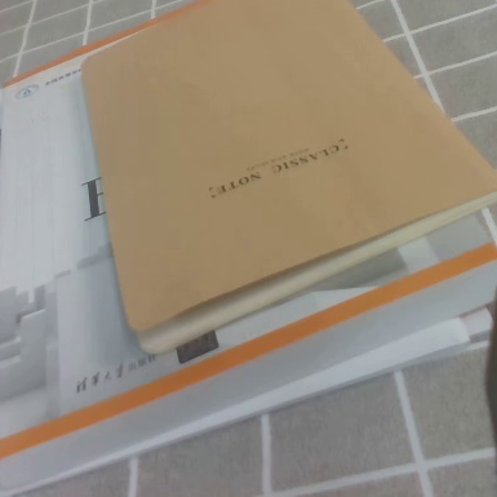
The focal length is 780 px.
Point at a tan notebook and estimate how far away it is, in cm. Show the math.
Position in the image: (275, 154)
Edge pixels: (107, 212), (409, 75)
Size in pixels = sqrt((409 - 107)^2 + (212 - 75)^2) = 332 px
Real size: about 14.4 cm
Depth = focal length * real size / size in pixels = 780 * 14.4 / 332 = 33.8 cm
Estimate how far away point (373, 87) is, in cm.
34.1
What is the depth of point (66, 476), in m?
0.284
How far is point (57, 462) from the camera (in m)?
0.281
